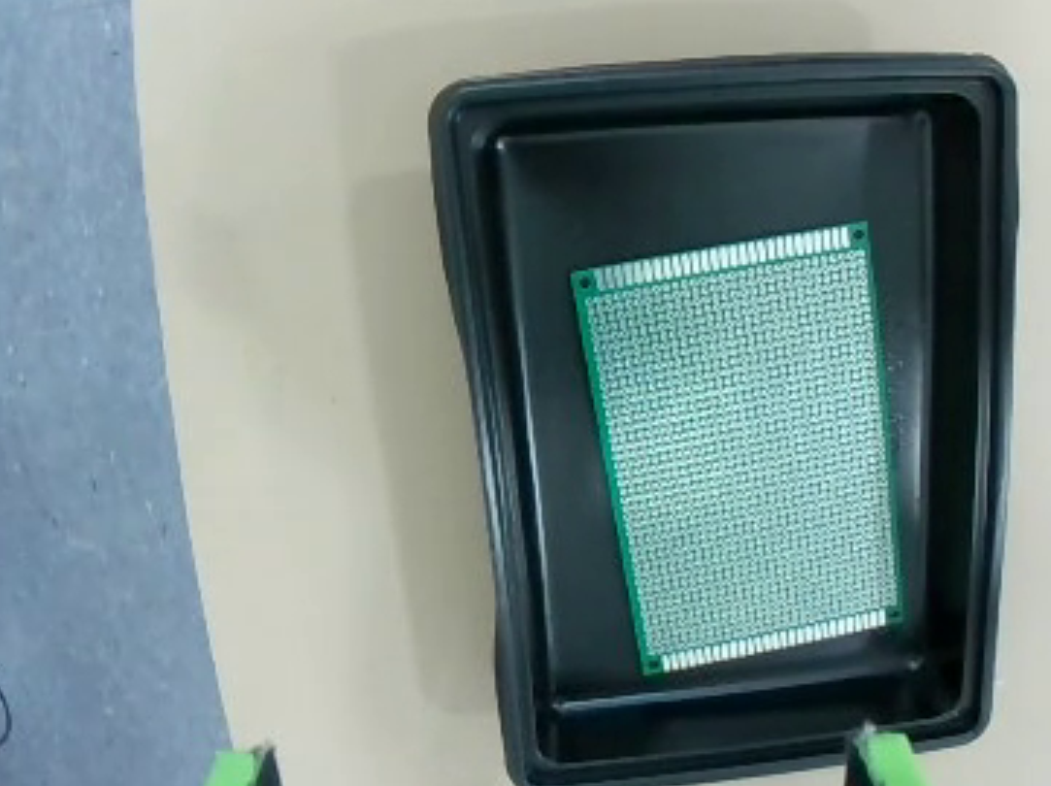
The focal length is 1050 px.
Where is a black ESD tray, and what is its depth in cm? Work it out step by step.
Location: (580, 167)
Edges: (478, 440), (1008, 392)
Size in the image = sqrt((1008 - 478)^2 + (440 - 392)^2) = 532 px
Actual size ≈ 13.3 cm
Depth = focal length * actual size / size in the image = 1050 * 13.3 / 532 = 26.2 cm
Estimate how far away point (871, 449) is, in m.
0.28
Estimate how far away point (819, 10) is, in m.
0.25
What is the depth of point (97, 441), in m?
1.17
